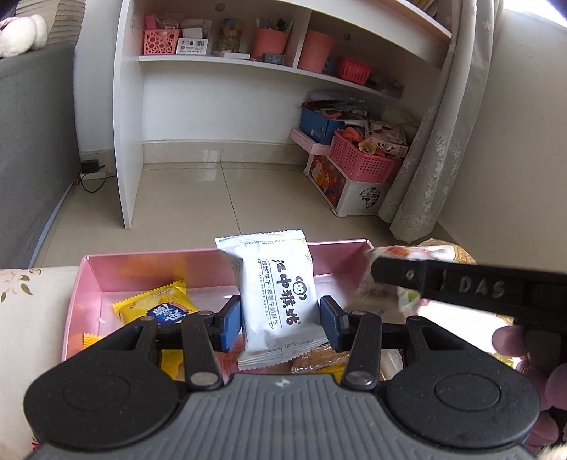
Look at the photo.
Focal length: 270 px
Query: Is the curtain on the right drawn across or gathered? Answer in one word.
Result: Gathered
Query: Which one is farther, camera-wise: the point at (465, 164) or the shallow pink cardboard box seen at (106, 279)?
Result: The point at (465, 164).
Query: Of the point at (120, 393) and the point at (153, 185), which one is farther from the camera?
Result: The point at (153, 185).
Query: Which one's nearer, the point at (476, 166) or the point at (246, 155)?
Result: The point at (476, 166).
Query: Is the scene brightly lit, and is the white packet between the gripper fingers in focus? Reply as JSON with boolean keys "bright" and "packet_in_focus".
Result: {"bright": true, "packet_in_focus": true}
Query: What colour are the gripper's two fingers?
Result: Black
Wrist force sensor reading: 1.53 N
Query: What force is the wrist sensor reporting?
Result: 1.53 N
